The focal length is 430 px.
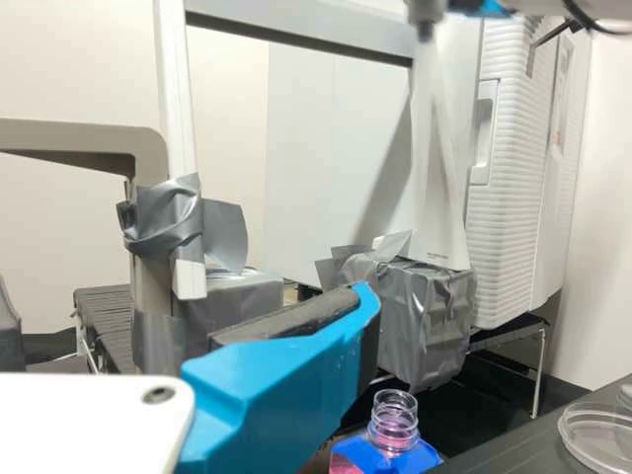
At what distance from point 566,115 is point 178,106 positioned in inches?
20.81

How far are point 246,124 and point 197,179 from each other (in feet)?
2.614

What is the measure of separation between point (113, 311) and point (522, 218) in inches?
22.46

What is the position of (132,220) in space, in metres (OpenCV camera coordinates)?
(-0.132, -0.012, 0.313)

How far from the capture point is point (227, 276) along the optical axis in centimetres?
36.2

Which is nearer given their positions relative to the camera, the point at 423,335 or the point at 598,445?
the point at 598,445

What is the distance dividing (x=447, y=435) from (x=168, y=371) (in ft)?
1.529

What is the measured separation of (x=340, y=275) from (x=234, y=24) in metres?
0.309

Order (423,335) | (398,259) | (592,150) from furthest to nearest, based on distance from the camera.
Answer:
(592,150) > (398,259) > (423,335)

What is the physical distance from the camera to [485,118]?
1.544 ft

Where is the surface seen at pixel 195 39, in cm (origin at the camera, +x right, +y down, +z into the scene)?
(-27.6, -45.1, 99.2)

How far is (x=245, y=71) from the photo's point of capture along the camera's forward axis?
1.055 m

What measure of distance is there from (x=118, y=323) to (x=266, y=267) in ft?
0.762

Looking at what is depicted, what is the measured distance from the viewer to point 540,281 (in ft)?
1.940

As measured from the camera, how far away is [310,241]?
2.117 ft

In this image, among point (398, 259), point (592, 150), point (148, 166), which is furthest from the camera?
point (592, 150)

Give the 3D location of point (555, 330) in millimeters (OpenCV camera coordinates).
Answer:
(407, 159, 741)

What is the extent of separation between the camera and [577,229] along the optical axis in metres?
0.709

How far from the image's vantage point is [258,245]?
103.1cm

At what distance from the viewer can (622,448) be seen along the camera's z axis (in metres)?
0.346

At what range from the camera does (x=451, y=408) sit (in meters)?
0.705

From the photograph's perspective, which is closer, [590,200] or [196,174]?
[196,174]

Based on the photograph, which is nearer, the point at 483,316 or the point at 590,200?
the point at 483,316
